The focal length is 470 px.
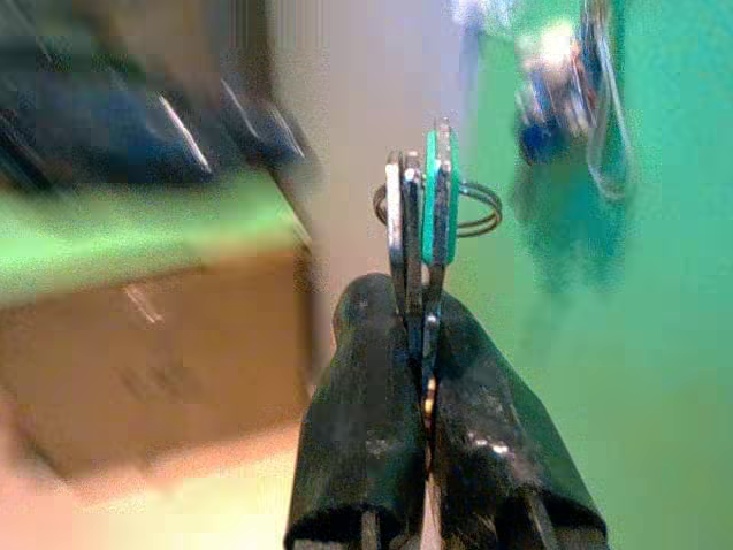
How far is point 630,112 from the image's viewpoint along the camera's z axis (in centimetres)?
19.1

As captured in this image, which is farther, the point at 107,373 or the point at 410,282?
the point at 107,373

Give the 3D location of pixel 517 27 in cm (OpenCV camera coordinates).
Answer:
(8.0, -13.1, 24.1)

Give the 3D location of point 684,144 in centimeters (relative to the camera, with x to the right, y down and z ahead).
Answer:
(12.1, -5.0, 17.4)

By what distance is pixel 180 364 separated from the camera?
0.841 metres

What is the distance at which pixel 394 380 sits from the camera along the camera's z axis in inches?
2.57

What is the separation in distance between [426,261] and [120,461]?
1.059 metres

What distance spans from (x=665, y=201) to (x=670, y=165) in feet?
0.048

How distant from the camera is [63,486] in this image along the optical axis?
2.899 ft

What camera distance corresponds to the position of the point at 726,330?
0.570 feet

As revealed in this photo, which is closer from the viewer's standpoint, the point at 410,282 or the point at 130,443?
the point at 410,282

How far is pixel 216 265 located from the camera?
772 mm

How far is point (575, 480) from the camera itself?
0.058m

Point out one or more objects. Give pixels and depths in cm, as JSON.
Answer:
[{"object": "keys", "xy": [424, 219], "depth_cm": 6.5}]

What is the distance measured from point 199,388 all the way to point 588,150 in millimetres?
837

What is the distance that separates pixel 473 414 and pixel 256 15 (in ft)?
3.018

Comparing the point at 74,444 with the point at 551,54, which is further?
the point at 74,444

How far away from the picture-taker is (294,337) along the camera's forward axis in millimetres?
879
